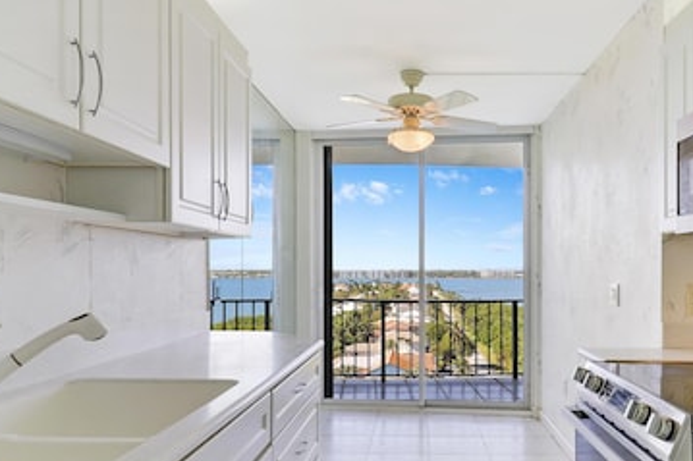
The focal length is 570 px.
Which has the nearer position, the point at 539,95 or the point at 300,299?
the point at 539,95

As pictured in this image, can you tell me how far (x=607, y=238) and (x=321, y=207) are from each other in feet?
8.90

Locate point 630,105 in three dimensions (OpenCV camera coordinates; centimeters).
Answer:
(142, -62, 276)

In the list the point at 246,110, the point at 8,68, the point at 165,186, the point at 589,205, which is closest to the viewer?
the point at 8,68

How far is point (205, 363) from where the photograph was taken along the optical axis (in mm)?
2006

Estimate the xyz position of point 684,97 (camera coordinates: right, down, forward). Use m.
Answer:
(1.27, -0.50, 2.07)

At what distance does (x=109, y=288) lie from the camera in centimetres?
215

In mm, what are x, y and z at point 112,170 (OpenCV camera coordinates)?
(-748, -183, 1963)

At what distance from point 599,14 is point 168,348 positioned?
2.53 m

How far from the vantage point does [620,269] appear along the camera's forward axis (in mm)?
2788

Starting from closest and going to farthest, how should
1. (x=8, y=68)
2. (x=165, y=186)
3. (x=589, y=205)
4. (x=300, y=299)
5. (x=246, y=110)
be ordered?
(x=8, y=68) → (x=165, y=186) → (x=246, y=110) → (x=589, y=205) → (x=300, y=299)

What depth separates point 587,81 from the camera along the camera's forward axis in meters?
3.51

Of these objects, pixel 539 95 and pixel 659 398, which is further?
pixel 539 95

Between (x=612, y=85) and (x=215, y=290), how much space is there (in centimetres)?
249

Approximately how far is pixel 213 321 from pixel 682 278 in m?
2.43

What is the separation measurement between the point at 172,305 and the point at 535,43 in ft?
7.60

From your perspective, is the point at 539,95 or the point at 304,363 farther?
the point at 539,95

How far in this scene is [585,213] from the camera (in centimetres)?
348

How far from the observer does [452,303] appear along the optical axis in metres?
5.19

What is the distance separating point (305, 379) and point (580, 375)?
1059mm

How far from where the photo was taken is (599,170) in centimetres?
322

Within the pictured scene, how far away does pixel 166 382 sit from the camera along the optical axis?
1685 millimetres

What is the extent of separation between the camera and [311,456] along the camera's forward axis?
2.35 m
